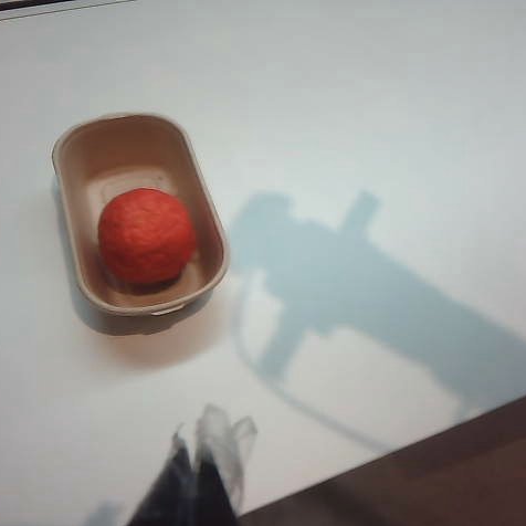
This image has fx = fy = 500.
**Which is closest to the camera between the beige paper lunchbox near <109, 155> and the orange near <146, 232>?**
The orange is closest.

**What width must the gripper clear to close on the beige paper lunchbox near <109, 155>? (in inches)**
About 4.4 inches.

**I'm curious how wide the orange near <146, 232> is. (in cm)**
Probably around 7.2 centimetres.

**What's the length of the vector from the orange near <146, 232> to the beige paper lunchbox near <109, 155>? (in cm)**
Estimated: 13.2 centimetres.

